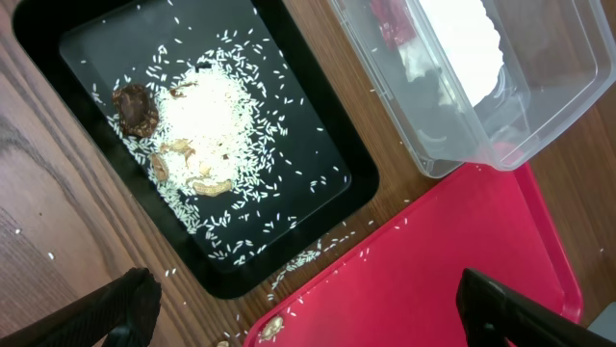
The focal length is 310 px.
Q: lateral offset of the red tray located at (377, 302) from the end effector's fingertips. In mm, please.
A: right 78 millimeters
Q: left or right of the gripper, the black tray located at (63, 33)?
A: left
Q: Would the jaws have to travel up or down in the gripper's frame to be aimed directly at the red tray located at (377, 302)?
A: down
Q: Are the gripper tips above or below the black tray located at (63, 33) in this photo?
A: below
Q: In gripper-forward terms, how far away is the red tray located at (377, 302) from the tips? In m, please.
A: 0.179 meters
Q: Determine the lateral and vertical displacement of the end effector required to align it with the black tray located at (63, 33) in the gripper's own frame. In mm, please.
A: left 199 millimeters and up 64 millimeters
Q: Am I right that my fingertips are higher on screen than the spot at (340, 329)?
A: yes
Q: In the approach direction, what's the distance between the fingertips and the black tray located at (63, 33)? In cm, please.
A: 20.4 centimeters
